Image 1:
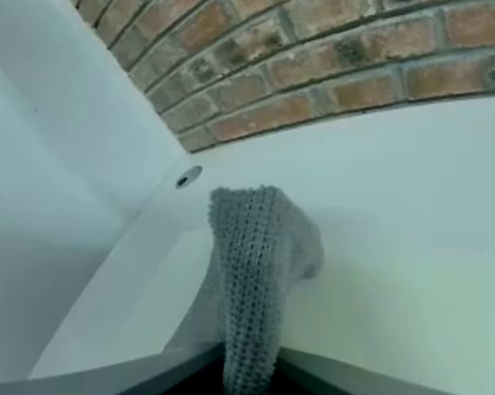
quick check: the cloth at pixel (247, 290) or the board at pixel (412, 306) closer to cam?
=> cloth
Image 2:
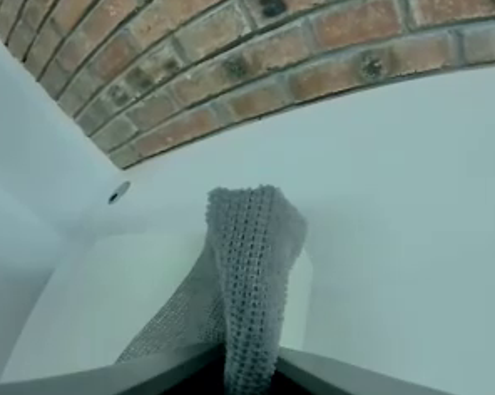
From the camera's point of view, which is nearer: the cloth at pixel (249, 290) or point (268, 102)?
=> cloth at pixel (249, 290)
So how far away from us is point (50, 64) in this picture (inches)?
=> 16.5
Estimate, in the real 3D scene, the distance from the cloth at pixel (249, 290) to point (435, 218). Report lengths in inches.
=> 6.7
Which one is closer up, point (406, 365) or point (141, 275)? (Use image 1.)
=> point (406, 365)
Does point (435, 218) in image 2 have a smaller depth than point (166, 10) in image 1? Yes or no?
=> Yes.
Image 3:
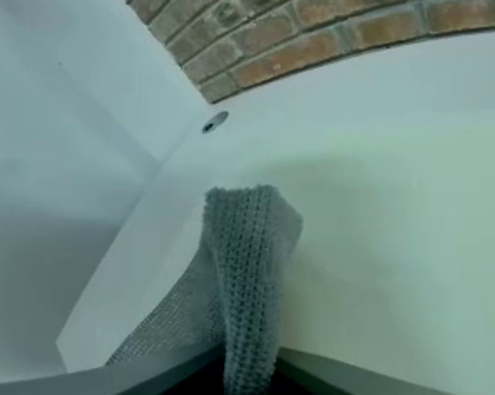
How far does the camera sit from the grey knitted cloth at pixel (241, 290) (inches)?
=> 3.1
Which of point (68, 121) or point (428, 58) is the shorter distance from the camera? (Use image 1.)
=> point (428, 58)
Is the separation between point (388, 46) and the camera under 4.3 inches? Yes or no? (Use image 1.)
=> No.
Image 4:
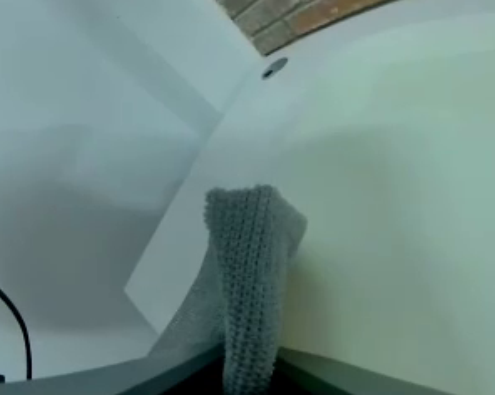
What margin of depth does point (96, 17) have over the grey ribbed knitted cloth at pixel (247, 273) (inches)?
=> 12.1
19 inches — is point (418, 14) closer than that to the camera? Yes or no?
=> Yes.
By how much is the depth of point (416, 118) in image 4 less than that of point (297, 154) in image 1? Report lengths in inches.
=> 6.0
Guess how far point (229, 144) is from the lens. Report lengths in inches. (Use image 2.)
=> 16.0
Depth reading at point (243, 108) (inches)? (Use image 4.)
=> 19.5
